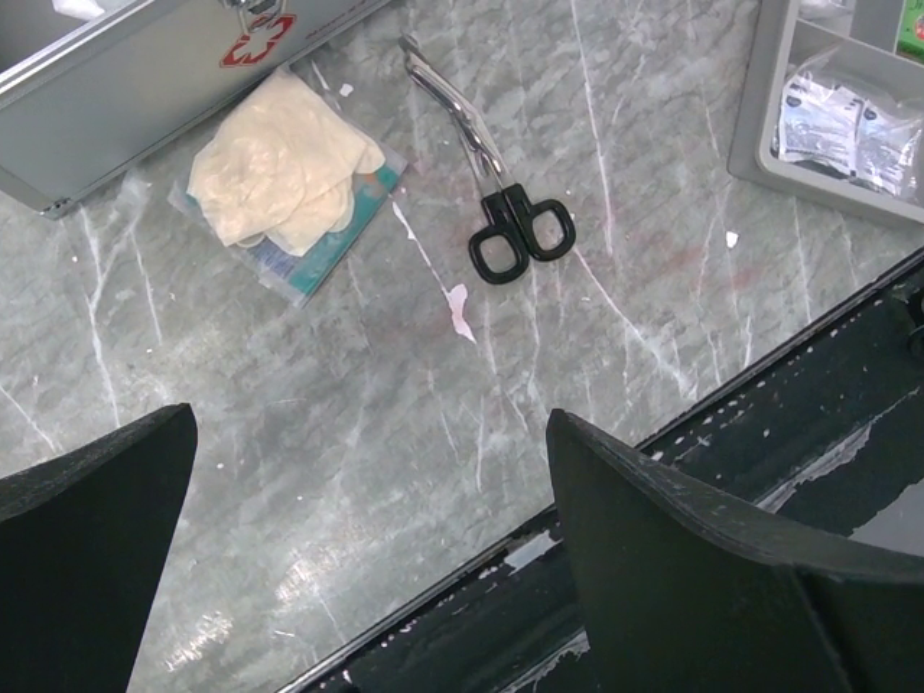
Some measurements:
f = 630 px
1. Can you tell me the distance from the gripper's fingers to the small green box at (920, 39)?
443 mm
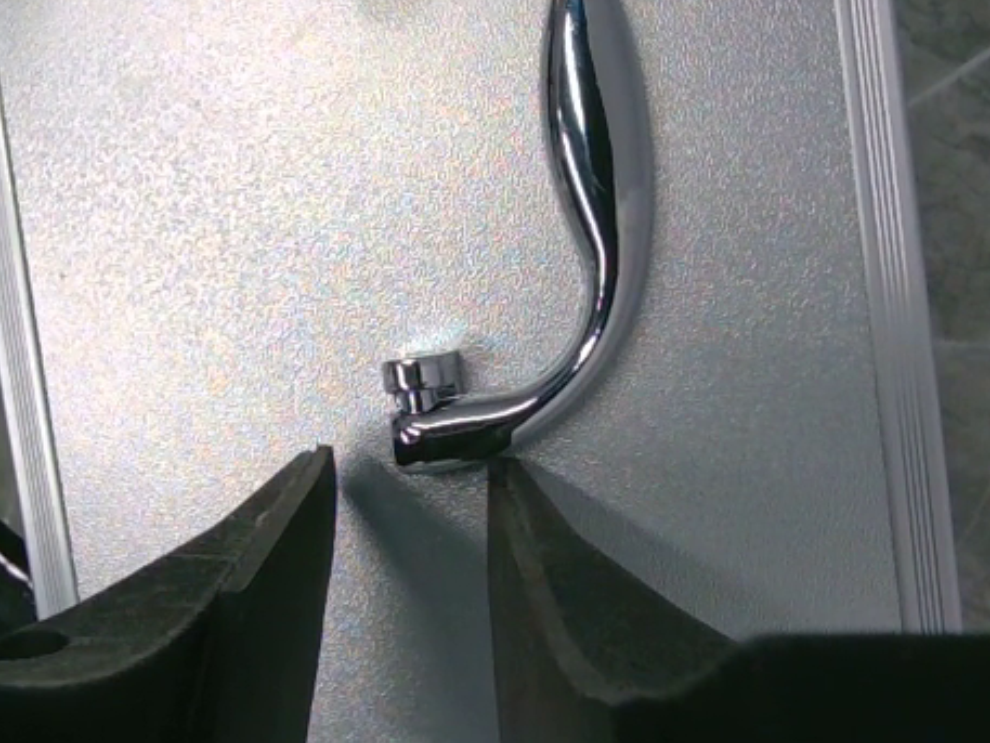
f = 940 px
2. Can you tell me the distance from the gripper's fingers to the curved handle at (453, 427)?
11 mm
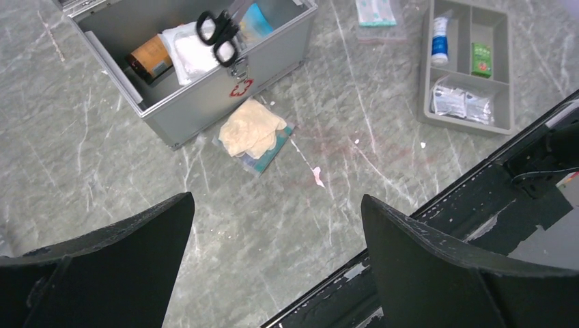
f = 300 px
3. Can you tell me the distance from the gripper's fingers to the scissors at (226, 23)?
230 mm
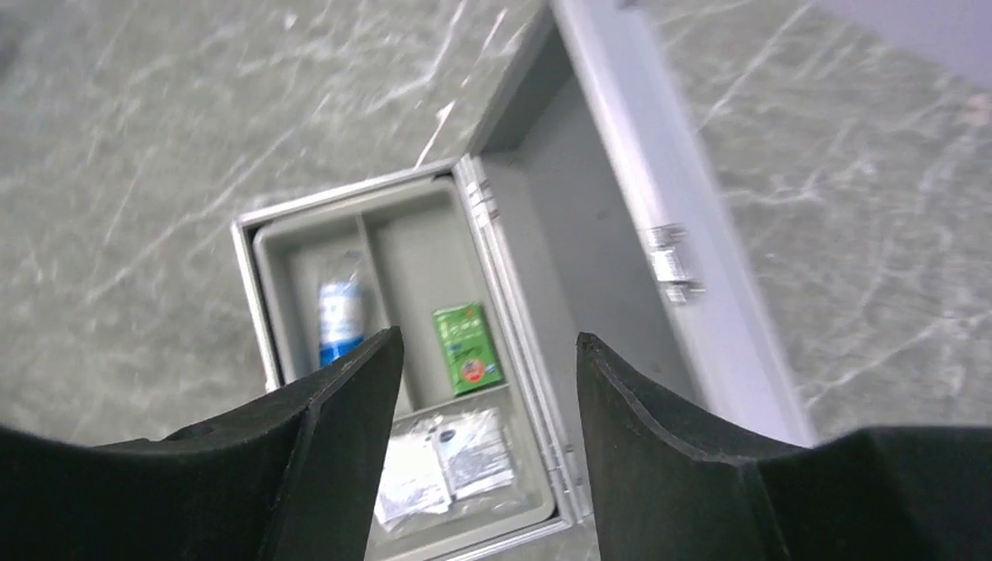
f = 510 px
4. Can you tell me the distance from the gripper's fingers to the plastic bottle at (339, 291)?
217 mm
